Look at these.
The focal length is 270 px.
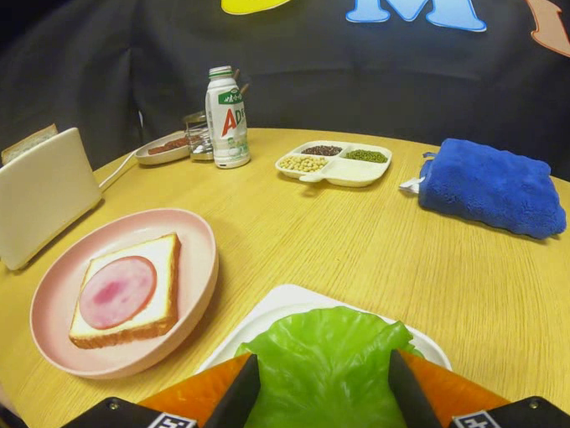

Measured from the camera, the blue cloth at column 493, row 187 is 23.2 cm away.
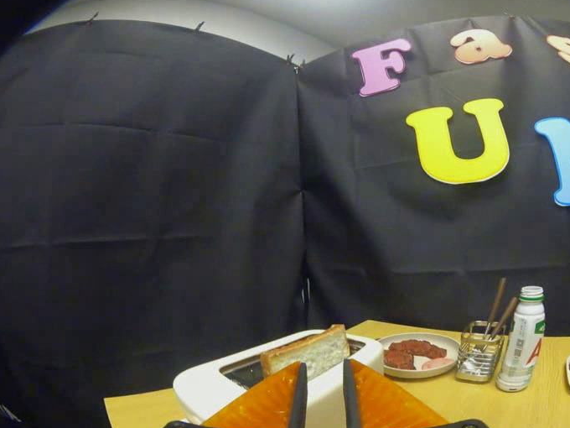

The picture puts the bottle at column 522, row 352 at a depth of 23.4 cm.
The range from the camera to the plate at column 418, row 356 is 42.6 cm.
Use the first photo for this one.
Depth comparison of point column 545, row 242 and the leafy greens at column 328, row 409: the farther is point column 545, row 242.
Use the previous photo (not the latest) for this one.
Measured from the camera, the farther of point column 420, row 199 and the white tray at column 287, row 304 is point column 420, row 199.
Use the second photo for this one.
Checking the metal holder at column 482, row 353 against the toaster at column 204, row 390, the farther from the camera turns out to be the metal holder.
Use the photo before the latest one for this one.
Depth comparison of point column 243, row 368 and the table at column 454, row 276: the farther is the table at column 454, row 276.
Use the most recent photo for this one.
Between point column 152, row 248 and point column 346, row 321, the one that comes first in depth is point column 152, row 248.
